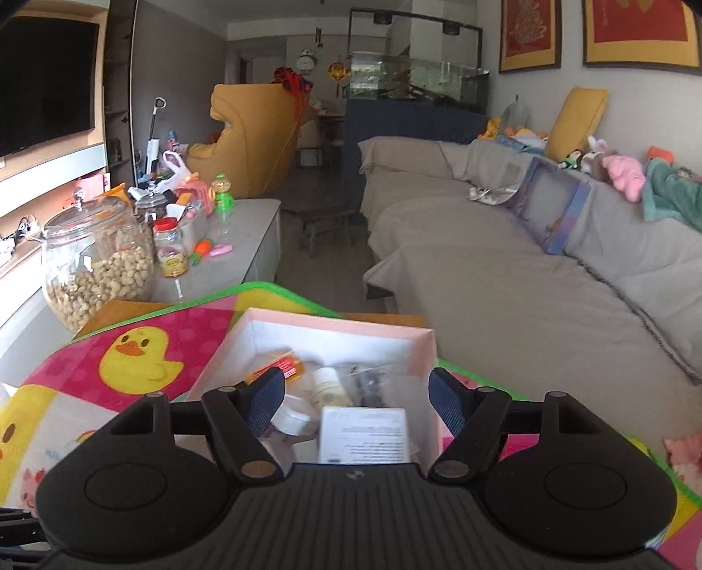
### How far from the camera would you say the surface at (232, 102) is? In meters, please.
1.50

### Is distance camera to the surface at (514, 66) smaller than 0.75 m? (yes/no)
No.

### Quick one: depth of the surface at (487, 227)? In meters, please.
1.05

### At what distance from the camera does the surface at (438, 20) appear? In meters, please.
1.70

